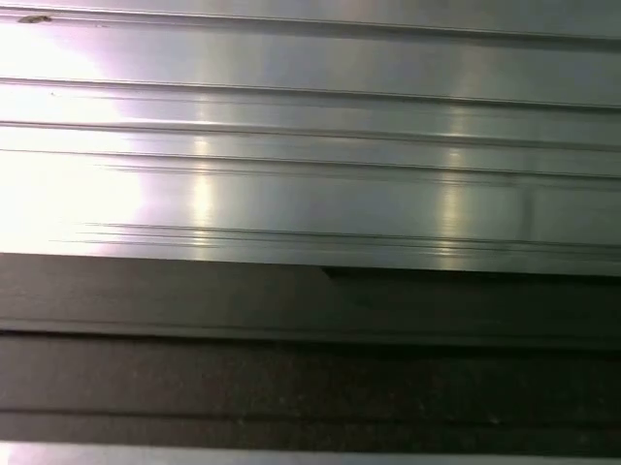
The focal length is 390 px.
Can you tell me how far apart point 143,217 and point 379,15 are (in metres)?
0.19

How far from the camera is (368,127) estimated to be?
0.23m

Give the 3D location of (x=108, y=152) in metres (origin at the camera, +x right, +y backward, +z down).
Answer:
(-0.123, -0.233, -0.052)

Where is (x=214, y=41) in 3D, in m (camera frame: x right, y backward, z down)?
(-0.053, -0.215, -0.111)

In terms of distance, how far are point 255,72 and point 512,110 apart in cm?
15.0

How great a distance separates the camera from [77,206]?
242 mm

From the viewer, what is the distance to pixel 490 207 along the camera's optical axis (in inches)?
9.70

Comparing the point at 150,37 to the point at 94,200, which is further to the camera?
the point at 94,200

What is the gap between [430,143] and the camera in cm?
23.0

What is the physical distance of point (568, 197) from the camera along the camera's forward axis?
0.24 meters

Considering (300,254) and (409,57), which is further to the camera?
(300,254)

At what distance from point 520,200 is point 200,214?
8.07 inches

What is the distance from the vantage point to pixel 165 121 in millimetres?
225

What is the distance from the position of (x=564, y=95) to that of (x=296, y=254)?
18.4 centimetres

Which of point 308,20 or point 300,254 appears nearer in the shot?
point 308,20

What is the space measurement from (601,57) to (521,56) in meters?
0.04

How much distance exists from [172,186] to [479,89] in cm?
19.2

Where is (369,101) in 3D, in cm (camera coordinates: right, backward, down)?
(3.5, -22.0, -7.9)

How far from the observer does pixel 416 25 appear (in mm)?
213

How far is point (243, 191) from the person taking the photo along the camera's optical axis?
0.24 m

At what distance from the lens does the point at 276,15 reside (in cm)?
21.3
